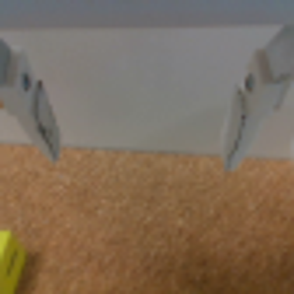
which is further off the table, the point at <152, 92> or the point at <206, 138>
the point at <152, 92>

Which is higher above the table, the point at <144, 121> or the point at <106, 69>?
the point at <106, 69>

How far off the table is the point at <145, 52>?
9.9 centimeters

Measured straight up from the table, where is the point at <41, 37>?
10.8 centimeters

